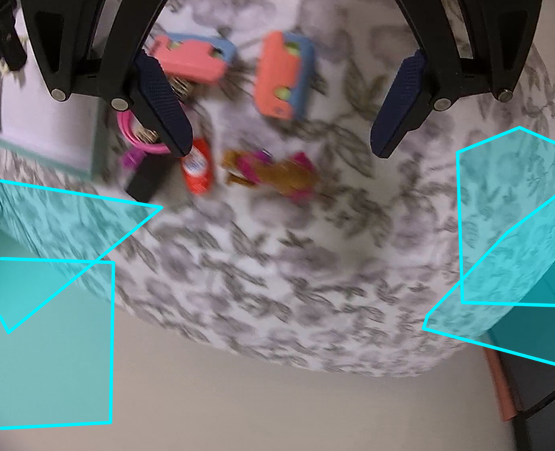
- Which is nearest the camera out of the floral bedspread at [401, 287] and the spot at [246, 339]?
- The floral bedspread at [401, 287].
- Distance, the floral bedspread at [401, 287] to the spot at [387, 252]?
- 8.3 centimetres.
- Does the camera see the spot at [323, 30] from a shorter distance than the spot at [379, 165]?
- Yep.
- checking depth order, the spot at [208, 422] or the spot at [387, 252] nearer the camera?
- The spot at [387, 252].
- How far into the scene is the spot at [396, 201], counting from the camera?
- 23.5 centimetres.
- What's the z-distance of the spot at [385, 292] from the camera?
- 31.8 centimetres.
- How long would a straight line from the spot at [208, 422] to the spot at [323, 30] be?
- 56.7 centimetres.
